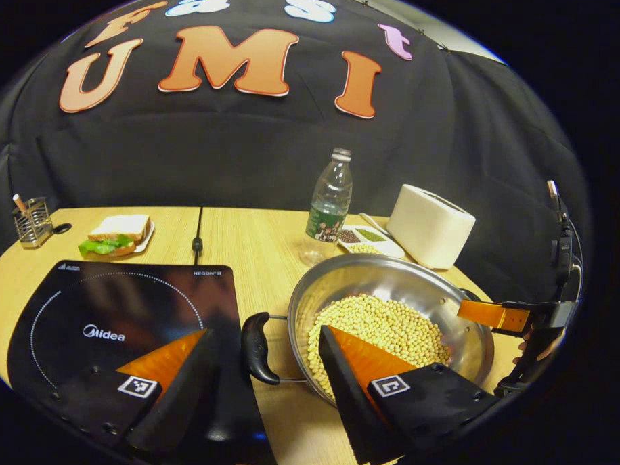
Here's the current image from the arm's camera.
Question: Please tell me the depth of point x=432, y=177 as seen from the camera. Answer in millimetres.
Answer: 644 millimeters

Question: Depth reading at point x=102, y=329? Answer in millimetres.
Answer: 117 millimeters

Question: Please tell me the depth of point x=244, y=196 as seen from the camera. Answer in millimetres.
Answer: 587 millimeters

